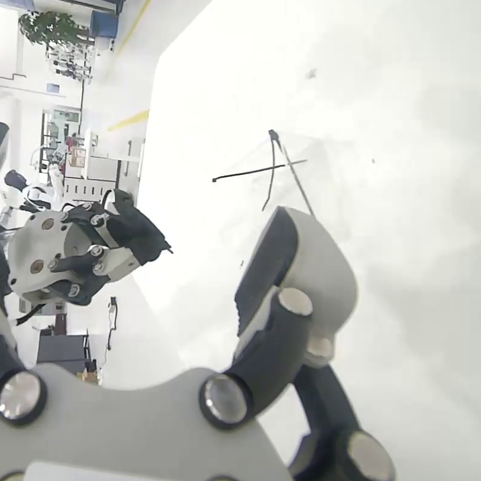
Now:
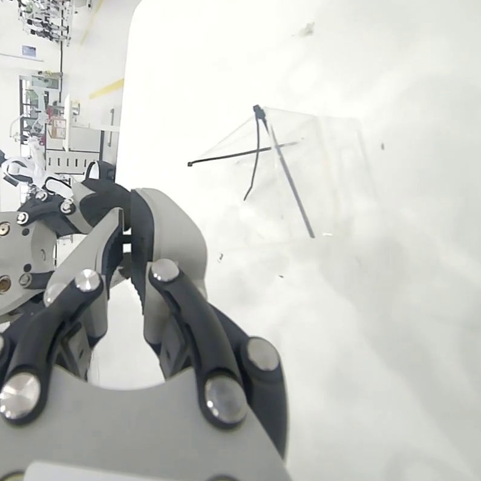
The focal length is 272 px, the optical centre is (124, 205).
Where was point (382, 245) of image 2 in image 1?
[378, 238]
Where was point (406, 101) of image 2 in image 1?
[388, 126]
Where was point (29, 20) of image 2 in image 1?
[55, 61]
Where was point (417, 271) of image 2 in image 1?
[406, 256]
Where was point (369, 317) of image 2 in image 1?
[372, 299]
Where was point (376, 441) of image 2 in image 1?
[385, 407]
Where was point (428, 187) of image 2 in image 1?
[409, 190]
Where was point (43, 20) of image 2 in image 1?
[68, 62]
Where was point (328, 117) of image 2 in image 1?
[331, 140]
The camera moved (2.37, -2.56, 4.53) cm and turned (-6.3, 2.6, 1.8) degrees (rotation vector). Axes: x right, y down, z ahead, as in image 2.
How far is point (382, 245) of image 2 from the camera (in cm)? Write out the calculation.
Same point in image 1: (378, 238)
Lens distortion: small
Corrected for the turn = (378, 238) rotated by (6.3, -2.6, -1.8) degrees = (355, 200)
Shift in y = 200 - 245 = -45 px
Pixels from centre = 200 - 205 = -5 px
Depth = (focal length · move down - pixels from centre · move ahead) / shift = (272 · (-2.56) - (-5) · 4.53) / (-45) = (-696.32 - (-22.65)) / (-45) = -673.67 / (-45) = 15.0 cm
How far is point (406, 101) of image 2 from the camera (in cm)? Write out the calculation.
Same point in image 1: (388, 126)
Lens distortion: small
Corrected for the turn = (388, 126) rotated by (6.3, -2.6, -1.8) degrees = (372, 88)
Shift in x = 372 - 406 = -34 px
Pixels from centre = 372 - 124 = 248 px
Depth = (focal length · move right - pixels from centre · move ahead) / shift = (272 · 2.37 - 248 · 4.53) / (-34) = (644.64 - 1123.44) / (-34) = -478.8 / (-34) = 14.1 cm
